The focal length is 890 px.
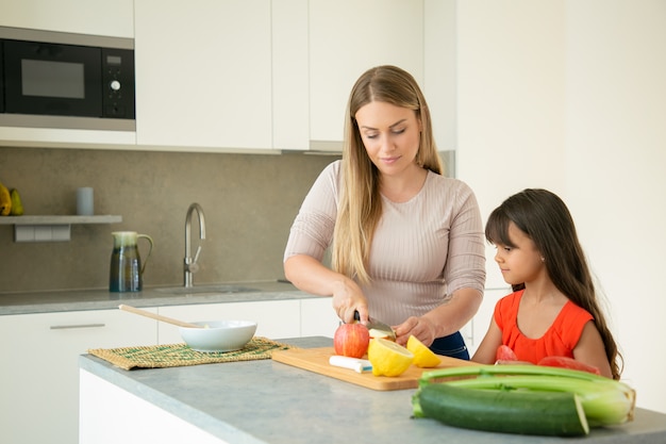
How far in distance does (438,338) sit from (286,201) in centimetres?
215

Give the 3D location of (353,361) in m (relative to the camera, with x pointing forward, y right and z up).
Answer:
(1.75, 0.04, -0.27)

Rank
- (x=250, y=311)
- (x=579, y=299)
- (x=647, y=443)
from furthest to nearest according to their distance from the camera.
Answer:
(x=250, y=311) > (x=579, y=299) > (x=647, y=443)

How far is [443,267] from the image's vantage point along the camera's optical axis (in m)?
2.38

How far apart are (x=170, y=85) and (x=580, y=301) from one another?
6.93 ft

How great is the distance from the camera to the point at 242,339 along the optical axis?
2.09 meters

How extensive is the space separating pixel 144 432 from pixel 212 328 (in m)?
0.38

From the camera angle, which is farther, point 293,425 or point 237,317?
point 237,317

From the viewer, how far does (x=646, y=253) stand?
4.28 meters

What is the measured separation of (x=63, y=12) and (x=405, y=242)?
1865 mm

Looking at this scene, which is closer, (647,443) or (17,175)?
(647,443)

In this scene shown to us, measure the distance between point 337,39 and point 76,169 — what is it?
1272mm

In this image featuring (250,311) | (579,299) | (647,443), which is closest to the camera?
(647,443)

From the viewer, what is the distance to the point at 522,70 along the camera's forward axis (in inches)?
160

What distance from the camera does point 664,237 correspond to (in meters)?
4.30

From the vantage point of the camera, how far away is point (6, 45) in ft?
11.0

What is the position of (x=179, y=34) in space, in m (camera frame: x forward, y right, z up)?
(3.63, -0.63, 0.76)

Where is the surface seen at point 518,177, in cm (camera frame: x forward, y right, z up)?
(405, 84, 20)

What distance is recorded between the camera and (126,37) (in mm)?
3551

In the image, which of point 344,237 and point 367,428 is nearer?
point 367,428

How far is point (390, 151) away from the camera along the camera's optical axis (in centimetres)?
220

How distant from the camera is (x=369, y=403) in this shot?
1494 millimetres

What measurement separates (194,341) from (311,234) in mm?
477
